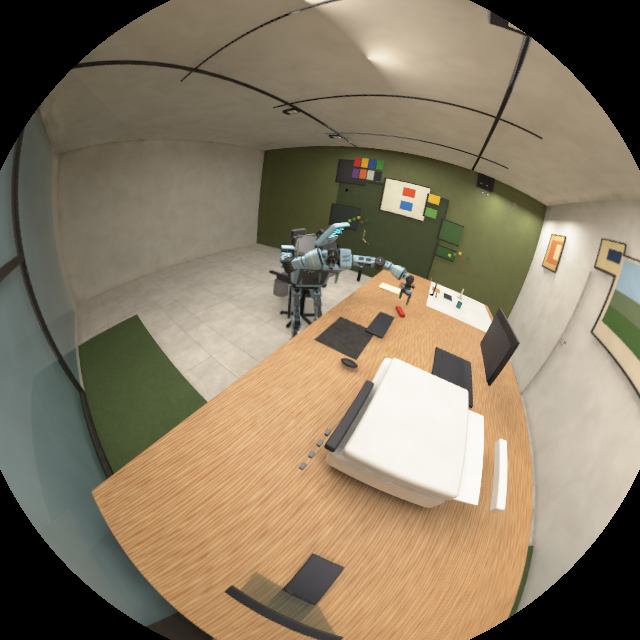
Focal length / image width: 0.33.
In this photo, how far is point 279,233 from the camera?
569.1 cm

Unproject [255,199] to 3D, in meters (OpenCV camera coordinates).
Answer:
(-1.914, -3.575, 5.422)

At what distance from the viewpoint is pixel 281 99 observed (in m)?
1.55

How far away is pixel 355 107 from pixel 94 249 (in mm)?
5005

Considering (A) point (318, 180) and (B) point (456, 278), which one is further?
(A) point (318, 180)

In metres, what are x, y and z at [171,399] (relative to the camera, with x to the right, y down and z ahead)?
(-1.306, 0.699, 1.464)

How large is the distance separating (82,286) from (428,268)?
719.1 centimetres

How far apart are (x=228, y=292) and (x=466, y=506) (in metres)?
3.73

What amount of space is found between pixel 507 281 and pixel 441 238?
5.637 feet

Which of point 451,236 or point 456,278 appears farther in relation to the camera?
point 456,278

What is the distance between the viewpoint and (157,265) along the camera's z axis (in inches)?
147.69

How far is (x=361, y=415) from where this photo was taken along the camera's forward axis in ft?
2.45

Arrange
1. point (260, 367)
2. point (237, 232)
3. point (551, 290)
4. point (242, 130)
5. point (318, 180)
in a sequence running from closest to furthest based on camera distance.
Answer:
point (260, 367), point (551, 290), point (242, 130), point (318, 180), point (237, 232)

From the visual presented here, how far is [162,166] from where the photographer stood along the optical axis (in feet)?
8.96

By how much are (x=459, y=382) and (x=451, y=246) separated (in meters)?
3.59

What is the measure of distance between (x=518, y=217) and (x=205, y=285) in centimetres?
615.8

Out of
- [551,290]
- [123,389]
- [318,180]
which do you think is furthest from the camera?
[318,180]

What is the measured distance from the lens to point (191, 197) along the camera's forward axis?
12.283 feet

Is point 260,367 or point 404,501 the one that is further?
point 260,367

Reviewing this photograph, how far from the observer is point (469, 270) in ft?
11.69

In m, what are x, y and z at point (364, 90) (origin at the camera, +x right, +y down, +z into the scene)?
(0.474, -2.442, 1.271)

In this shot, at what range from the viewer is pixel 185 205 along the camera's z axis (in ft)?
12.20

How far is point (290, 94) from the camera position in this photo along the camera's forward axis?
1.51 m
